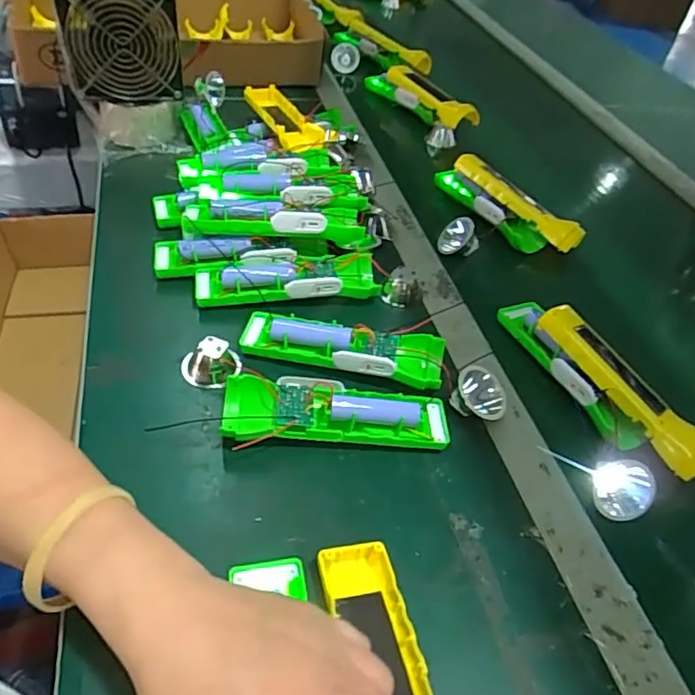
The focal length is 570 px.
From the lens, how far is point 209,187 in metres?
0.57

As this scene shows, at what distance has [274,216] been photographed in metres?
0.52

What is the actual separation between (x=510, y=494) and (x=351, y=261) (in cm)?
25.3

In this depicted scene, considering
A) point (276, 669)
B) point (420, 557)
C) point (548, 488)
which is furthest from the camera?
point (548, 488)

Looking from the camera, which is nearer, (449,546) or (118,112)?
(449,546)

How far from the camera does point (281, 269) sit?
1.673ft

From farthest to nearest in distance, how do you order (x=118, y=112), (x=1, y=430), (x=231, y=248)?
(x=118, y=112) > (x=231, y=248) > (x=1, y=430)

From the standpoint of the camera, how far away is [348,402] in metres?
0.41

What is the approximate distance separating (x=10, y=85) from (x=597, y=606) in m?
1.04

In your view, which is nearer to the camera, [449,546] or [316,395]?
[449,546]

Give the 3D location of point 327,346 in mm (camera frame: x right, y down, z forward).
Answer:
(-16, -1, 458)

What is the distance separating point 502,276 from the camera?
2.129 feet

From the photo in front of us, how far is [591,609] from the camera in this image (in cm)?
35.7

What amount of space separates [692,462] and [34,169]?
1.03 meters

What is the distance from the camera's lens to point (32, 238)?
2.527ft

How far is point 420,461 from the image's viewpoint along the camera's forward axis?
1.374 ft

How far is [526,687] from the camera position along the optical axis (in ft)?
1.05

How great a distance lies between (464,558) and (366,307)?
247mm

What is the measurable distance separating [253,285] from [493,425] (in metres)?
0.24

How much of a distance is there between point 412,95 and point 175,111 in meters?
0.34

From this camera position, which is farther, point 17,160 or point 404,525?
point 17,160

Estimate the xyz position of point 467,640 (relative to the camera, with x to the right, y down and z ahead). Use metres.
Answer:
(0.070, 0.170, 0.334)

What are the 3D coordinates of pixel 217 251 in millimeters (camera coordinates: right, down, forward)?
(-119, -88, 524)
